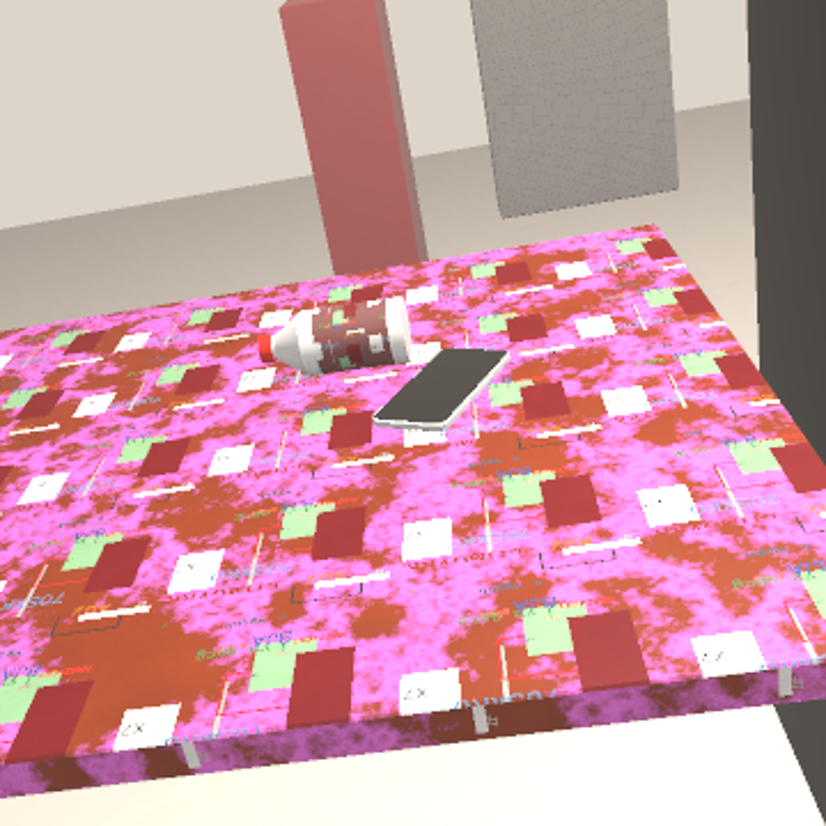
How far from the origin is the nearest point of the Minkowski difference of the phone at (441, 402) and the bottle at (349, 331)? 20 mm
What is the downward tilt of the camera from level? 26 deg
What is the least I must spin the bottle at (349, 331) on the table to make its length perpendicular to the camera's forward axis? 3 deg
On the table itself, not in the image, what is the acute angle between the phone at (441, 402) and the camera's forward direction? 32 deg
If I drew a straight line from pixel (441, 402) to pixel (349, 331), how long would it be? 141 mm
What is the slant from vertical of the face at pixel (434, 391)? 90 deg
